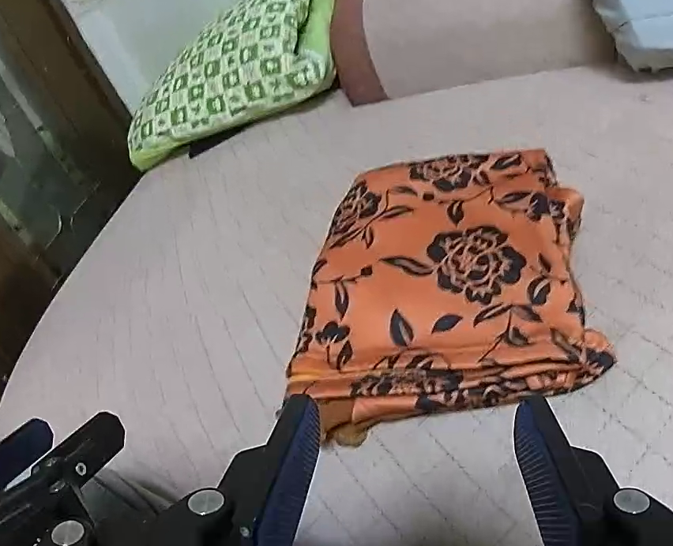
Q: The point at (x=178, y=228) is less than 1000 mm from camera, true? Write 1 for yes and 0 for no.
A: 1
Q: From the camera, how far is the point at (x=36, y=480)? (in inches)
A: 5.8
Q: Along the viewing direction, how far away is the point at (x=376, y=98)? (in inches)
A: 34.9
